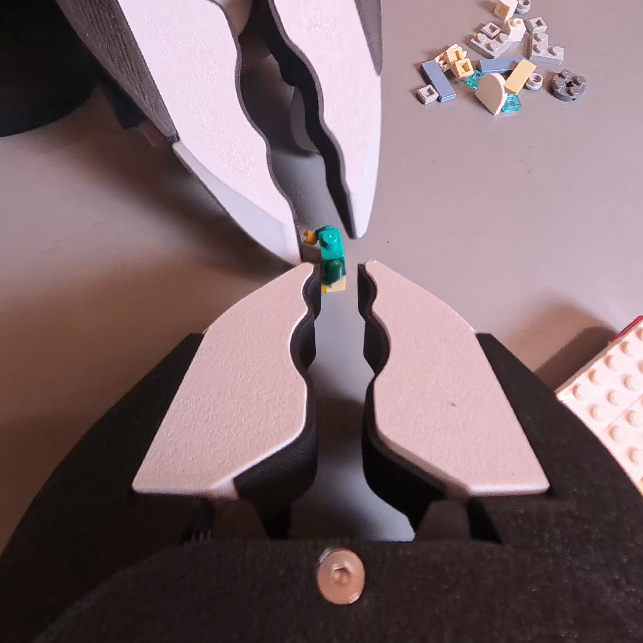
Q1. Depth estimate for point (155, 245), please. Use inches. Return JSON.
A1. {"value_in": 6.8}

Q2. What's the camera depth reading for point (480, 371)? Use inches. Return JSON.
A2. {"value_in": 3.3}

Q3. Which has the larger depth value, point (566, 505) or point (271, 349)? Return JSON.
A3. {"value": "point (271, 349)"}

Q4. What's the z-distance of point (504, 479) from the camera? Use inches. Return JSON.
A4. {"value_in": 2.6}

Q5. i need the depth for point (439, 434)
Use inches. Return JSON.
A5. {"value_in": 2.8}

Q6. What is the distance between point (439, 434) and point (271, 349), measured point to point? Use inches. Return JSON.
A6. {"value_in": 1.6}

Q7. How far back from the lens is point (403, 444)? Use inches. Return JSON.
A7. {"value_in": 2.8}

